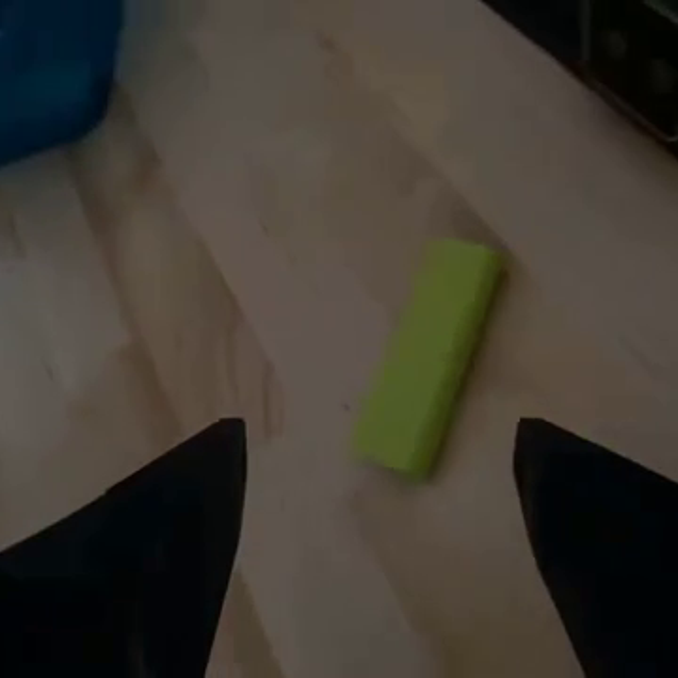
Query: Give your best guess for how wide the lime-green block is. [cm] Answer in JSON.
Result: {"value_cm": 2.6}
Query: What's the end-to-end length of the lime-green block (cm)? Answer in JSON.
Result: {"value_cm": 7.7}
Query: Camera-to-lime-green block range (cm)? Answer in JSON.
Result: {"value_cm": 19.1}
